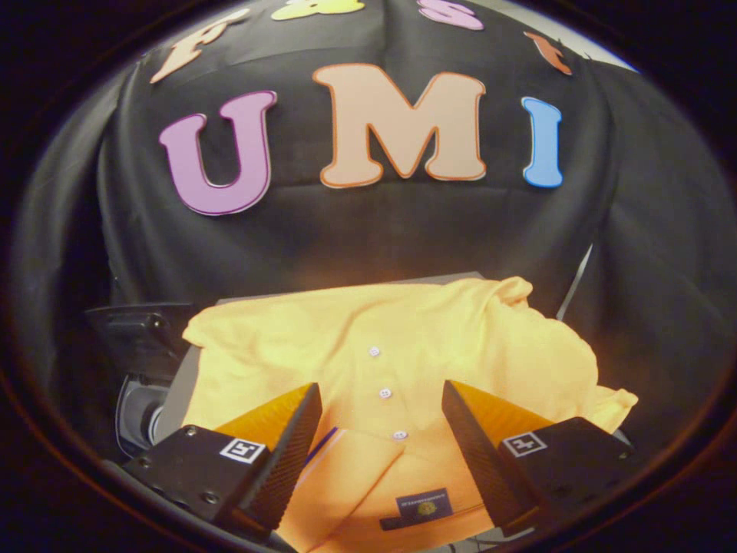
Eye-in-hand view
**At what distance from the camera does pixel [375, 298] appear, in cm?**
Pixel [375, 298] has a depth from the camera of 28.5 centimetres.

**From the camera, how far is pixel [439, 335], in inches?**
From where the picture was taken, pixel [439, 335] is about 8.8 inches away.

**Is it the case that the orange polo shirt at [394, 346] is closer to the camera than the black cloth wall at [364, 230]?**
Yes

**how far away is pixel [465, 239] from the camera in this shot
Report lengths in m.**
Pixel [465, 239] lies at roughly 0.544 metres from the camera.

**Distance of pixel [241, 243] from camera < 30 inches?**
Yes

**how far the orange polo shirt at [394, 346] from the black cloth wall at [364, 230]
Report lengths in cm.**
The estimated distance from the black cloth wall at [364, 230] to the orange polo shirt at [394, 346] is 34.8 centimetres.

